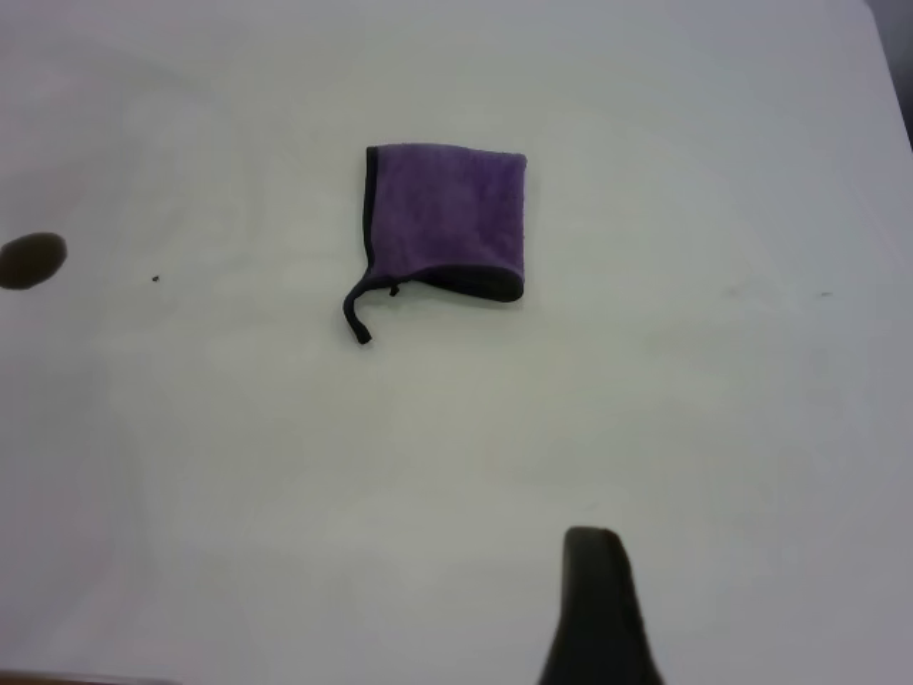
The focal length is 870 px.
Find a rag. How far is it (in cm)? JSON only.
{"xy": [450, 220], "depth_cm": 57.9}
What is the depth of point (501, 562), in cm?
47.5
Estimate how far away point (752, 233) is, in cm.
59.3
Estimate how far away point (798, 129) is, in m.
0.641
